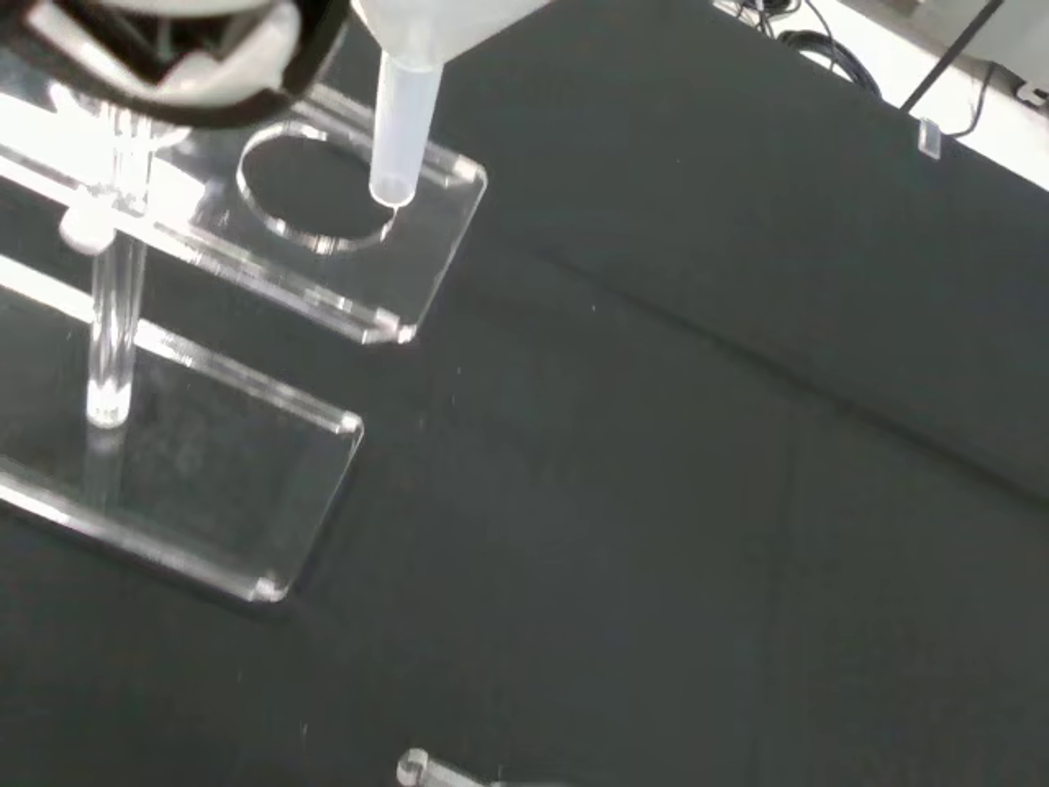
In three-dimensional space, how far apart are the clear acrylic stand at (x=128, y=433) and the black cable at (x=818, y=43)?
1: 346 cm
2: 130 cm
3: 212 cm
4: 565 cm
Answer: 3
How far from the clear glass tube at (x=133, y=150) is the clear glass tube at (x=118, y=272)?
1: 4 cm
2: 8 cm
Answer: 2
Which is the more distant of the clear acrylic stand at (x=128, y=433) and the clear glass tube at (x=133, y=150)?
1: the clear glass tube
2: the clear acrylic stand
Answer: 2
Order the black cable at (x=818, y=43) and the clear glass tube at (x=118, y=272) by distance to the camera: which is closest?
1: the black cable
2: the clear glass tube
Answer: 2
